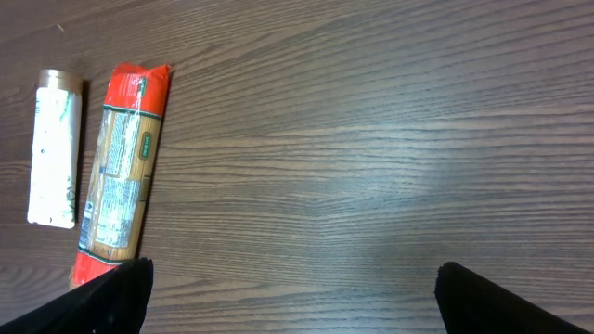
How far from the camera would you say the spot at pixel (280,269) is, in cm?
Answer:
32.2 cm
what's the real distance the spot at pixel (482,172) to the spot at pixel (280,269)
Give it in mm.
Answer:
219 mm
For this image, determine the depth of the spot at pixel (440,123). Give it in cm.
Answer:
28.6 cm
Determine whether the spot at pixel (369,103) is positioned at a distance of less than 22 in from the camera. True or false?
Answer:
true
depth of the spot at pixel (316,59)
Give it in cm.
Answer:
33.0 cm
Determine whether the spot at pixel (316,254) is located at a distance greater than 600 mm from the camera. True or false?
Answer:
false
